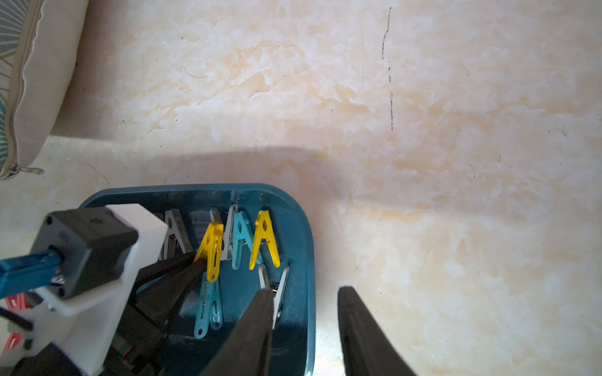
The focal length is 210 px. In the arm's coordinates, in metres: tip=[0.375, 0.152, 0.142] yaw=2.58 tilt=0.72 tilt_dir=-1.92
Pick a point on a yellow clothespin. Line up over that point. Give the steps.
Yellow clothespin: pixel (212, 247)
Spot straight below the gripper: (323, 269)
Gap right in the image ≈ -0.118 m
Gap up in the image ≈ 0.019 m
Image right, in the arm's axes = (cos(yaw), sin(yaw)) = (cos(2.58), sin(2.58)) = (-0.846, 0.533)
Image up, in the arm's axes = (-sin(yaw), cos(yaw)) = (-0.533, -0.846)
Move = gap right × image right + gap up × image up = -0.118 × (-0.846, 0.533) + 0.019 × (-0.533, -0.846) = (0.090, -0.079) m
New position = tip + move = (0.375, 0.152) + (0.090, -0.079) = (0.465, 0.073) m
Length of the move = √(0.090² + (-0.079)²) = 0.120 m
Lined up already (within 0.02 m)? 0.120 ≥ 0.02, so no
